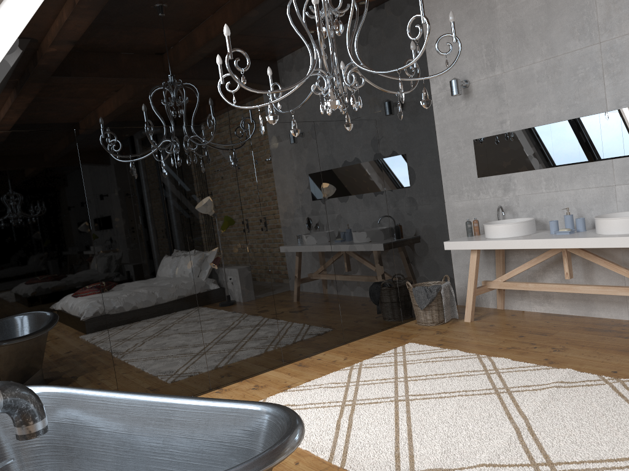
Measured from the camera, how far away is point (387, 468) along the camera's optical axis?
2.58 meters

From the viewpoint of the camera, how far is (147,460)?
2341 millimetres

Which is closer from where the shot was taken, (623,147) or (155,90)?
(155,90)

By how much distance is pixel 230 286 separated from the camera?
423 centimetres

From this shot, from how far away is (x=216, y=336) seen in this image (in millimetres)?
4141

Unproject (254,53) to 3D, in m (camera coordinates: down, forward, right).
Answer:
(-1.48, 4.42, -0.49)

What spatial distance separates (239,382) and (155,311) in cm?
89

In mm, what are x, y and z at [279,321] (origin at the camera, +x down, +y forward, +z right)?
(710, 4482, -286)

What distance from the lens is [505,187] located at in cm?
514

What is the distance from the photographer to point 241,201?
4305mm

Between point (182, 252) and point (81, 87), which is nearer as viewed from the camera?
point (81, 87)

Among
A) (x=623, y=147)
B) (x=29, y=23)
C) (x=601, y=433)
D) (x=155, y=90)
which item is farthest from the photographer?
(x=623, y=147)

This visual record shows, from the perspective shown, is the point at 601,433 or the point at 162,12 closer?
the point at 601,433

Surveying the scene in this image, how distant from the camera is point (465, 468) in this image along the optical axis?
247cm

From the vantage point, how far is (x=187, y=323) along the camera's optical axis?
401 cm

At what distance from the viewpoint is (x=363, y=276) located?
5.04 m

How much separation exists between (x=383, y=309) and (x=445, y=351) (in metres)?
1.04

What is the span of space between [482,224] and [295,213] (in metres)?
2.00

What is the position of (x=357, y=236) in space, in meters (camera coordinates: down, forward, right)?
(0.01, 5.01, 0.40)

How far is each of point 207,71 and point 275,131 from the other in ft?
2.38

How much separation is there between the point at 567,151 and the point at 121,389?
3.98 metres

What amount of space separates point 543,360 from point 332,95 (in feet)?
7.76

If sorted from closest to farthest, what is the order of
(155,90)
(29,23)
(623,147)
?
(29,23) < (155,90) < (623,147)
